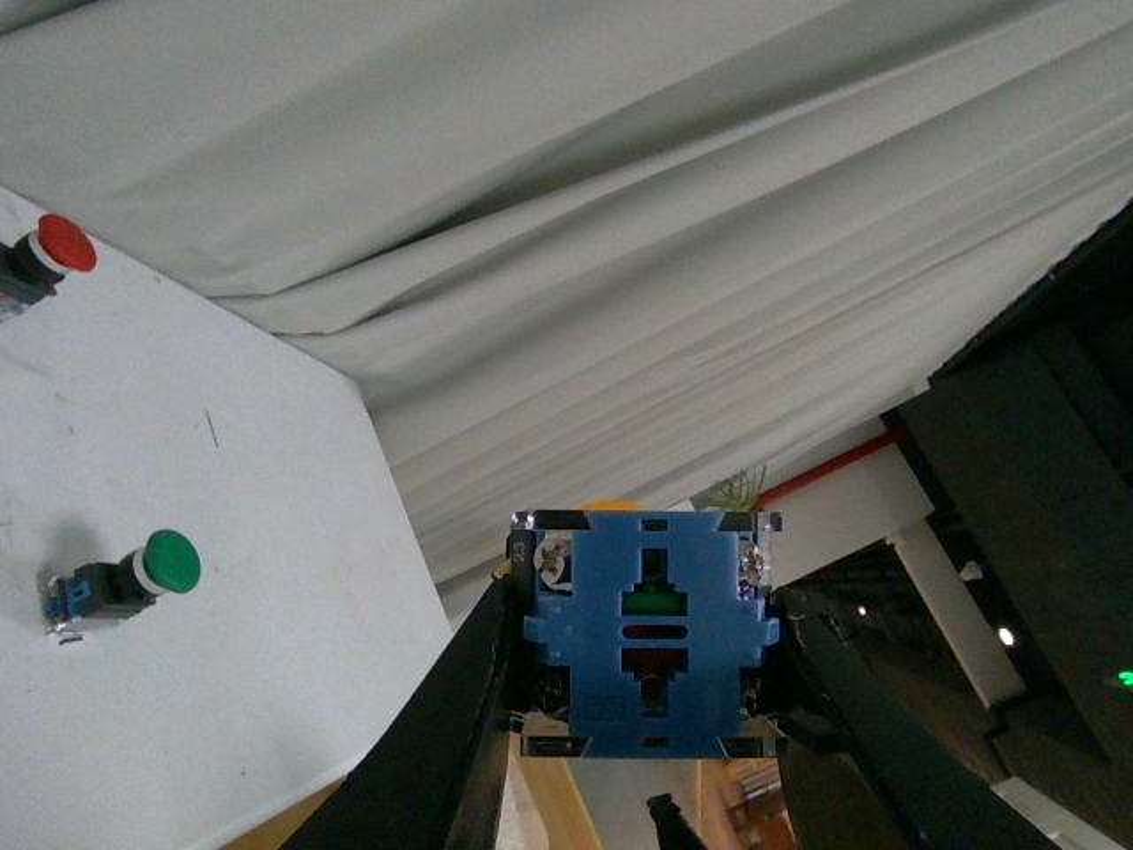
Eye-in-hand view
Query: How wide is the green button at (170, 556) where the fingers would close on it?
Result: 30mm
